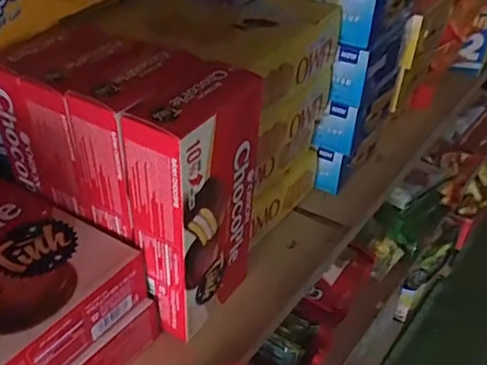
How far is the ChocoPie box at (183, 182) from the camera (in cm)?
49.4
